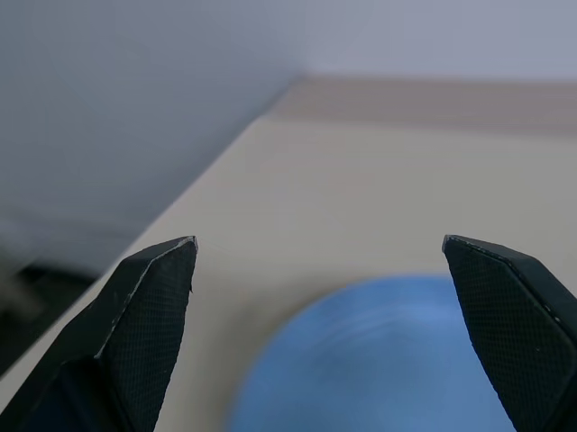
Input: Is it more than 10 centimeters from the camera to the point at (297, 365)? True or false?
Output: true
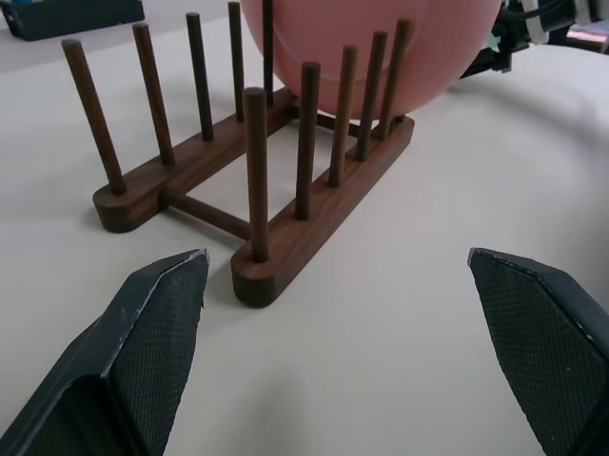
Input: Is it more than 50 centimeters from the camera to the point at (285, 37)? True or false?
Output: false
